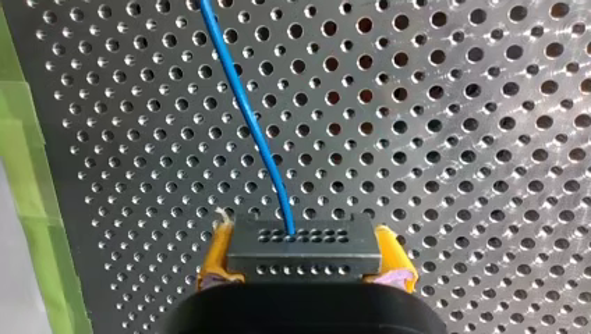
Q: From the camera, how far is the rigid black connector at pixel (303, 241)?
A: Approximately 11.4 centimetres.
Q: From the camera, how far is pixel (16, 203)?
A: Approximately 34.0 centimetres.
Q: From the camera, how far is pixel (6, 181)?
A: Approximately 33.3 centimetres.
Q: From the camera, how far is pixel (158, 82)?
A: Approximately 27.6 centimetres.
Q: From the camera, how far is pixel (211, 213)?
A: Approximately 30.8 centimetres.
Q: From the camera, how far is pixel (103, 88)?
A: Approximately 28.5 centimetres.
